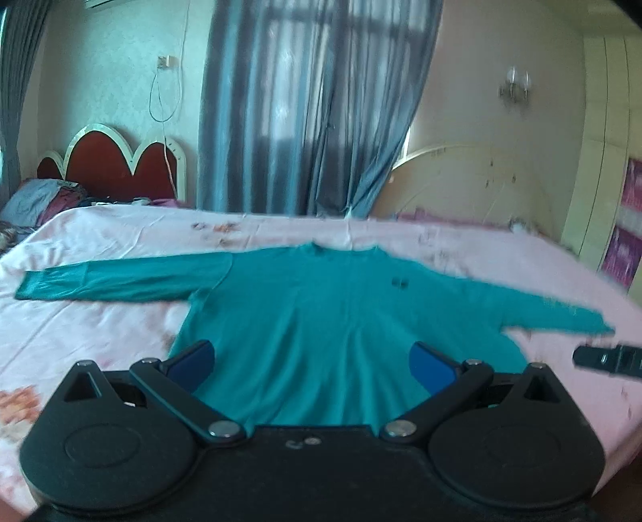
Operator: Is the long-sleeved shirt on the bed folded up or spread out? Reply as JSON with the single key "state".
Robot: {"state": "spread out"}
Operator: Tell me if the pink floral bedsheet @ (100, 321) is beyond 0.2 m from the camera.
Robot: yes
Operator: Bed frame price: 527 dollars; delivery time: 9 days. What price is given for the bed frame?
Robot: The bed frame's price is 527 dollars.
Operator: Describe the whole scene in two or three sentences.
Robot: A teal long-sleeved shirt lies flat on a bed covered with a pale pink floral sheet, with black gripper hardware in the foreground. Behind it are blue-grey curtains, a red headboard with a pale scalloped border on the left, and a cream headboard on the right. A light fixture is mounted on the wall at the upper right.
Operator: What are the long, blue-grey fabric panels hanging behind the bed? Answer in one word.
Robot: Curtains
